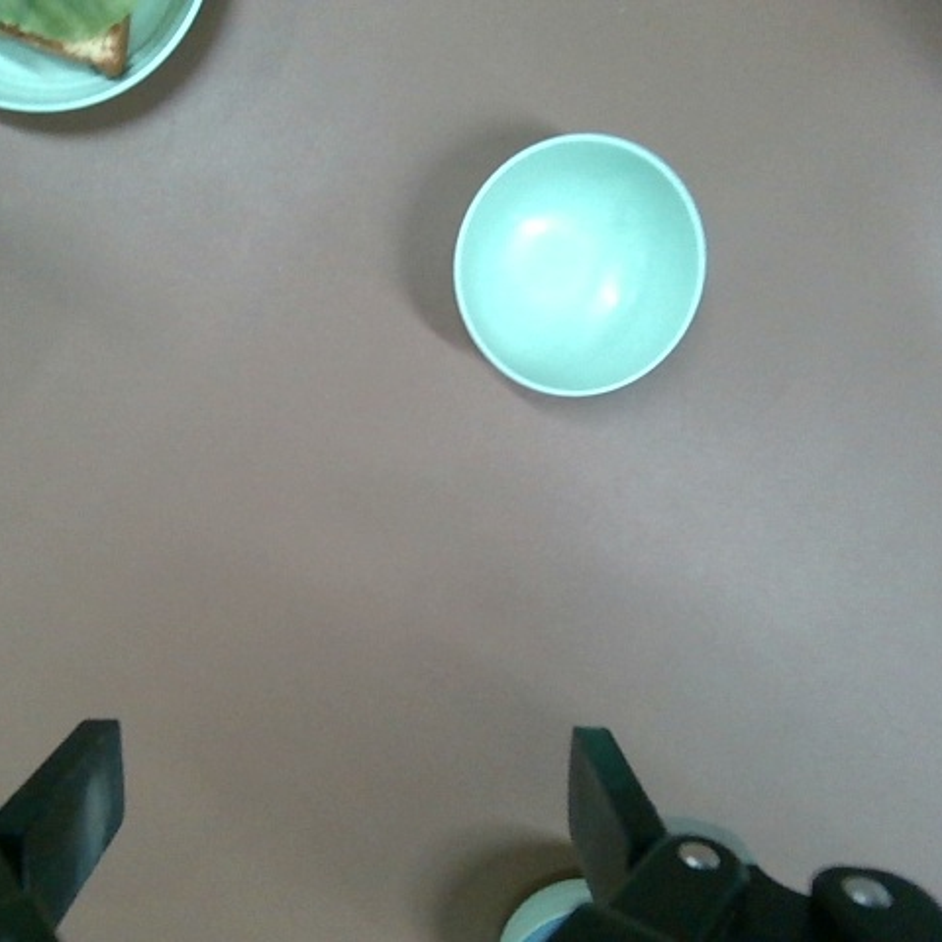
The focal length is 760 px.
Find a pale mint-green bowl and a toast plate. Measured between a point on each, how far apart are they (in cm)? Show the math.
Pale mint-green bowl: at (581, 244), depth ≈ 44.1 cm
Toast plate: at (2, 73), depth ≈ 41.2 cm
Offset across the image ≈ 33.4 cm
Depth offset = 44.1 − 41.2 = 2.9 cm
Straight-line distance = √(offset across the image² + depth offset²) = √(33.4² + 2.9²) = 33.5 cm
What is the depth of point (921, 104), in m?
0.447
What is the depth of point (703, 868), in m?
0.101
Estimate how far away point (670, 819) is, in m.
0.543
